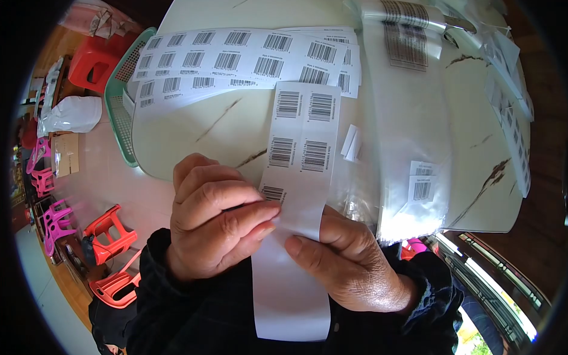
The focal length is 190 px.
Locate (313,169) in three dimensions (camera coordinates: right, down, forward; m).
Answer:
(0.025, -0.007, 0.157)

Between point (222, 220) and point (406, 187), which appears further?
point (406, 187)

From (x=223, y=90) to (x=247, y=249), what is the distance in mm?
151

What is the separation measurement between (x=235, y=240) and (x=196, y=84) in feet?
0.53

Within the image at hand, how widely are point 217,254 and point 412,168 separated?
0.19m

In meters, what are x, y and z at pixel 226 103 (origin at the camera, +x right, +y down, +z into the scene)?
(-0.059, -0.075, 0.172)

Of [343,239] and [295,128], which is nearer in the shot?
[343,239]

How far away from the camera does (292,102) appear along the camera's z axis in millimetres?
162

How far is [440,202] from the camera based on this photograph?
160mm

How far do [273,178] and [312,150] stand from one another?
1.64 inches

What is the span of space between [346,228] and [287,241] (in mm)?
47

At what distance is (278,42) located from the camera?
15.1cm

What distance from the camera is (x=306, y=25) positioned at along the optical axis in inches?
5.79

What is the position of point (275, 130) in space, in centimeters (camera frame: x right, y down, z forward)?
(-0.9, -4.3, 16.8)

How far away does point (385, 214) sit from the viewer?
0.524ft

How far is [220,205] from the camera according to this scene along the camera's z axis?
0.11m

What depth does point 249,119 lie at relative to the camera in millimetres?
175

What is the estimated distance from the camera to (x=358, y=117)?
165 millimetres

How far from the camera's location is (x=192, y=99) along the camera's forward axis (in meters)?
0.17

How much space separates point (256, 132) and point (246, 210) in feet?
0.28
